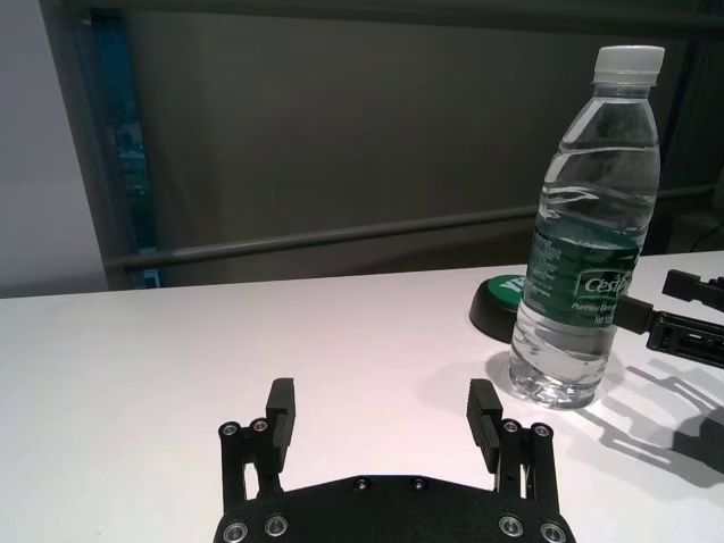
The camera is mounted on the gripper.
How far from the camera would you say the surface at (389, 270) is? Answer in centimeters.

about 105.2 centimetres

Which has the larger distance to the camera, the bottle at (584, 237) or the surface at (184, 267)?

the surface at (184, 267)

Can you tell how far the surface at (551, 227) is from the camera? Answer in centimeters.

about 28.0 centimetres

